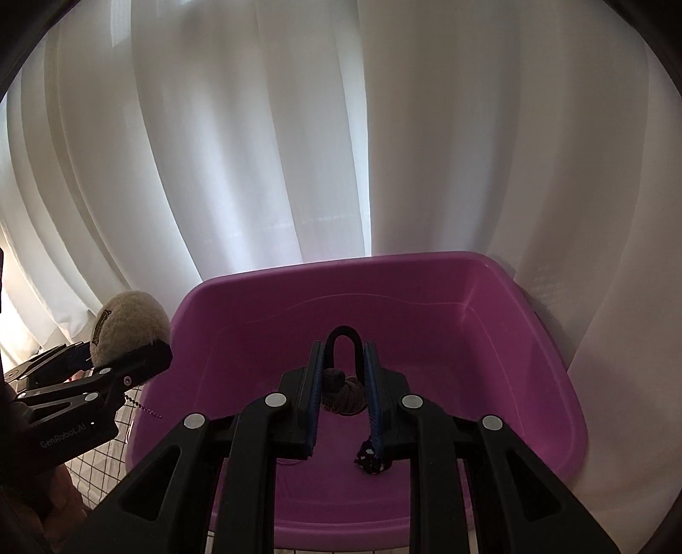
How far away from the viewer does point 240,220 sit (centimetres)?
32 centimetres
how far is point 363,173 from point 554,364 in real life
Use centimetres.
26 centimetres
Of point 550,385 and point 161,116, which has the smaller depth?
Point 550,385
